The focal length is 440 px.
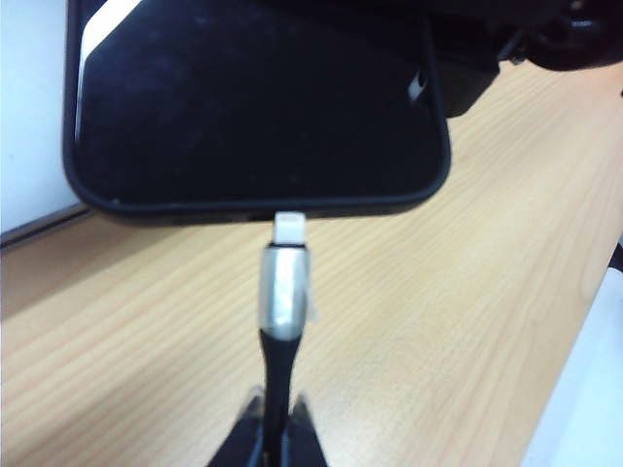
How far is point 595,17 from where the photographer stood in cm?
11.6

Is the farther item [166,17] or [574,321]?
[574,321]

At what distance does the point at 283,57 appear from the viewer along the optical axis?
0.09 m

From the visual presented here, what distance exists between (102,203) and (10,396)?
0.09 metres

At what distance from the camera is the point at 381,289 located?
0.22 m

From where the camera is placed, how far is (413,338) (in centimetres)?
21.6

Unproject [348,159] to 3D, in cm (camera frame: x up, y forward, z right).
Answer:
(1.5, 8.9, 0.6)

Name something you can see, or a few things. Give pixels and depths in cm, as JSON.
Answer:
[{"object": "phone", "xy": [254, 108], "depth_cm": 8.9}]

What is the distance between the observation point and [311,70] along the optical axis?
9.2 cm

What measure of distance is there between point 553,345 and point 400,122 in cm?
23.3

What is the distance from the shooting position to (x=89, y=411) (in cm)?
13.7

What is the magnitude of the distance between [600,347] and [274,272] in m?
0.28

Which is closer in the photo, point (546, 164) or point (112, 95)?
point (112, 95)

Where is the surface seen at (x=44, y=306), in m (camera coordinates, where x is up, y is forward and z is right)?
(-0.023, 0.144, -0.089)

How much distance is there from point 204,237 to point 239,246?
15 millimetres

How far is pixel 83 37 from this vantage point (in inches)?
3.44

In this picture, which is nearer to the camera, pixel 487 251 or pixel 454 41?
pixel 454 41

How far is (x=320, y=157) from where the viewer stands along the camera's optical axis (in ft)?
0.29
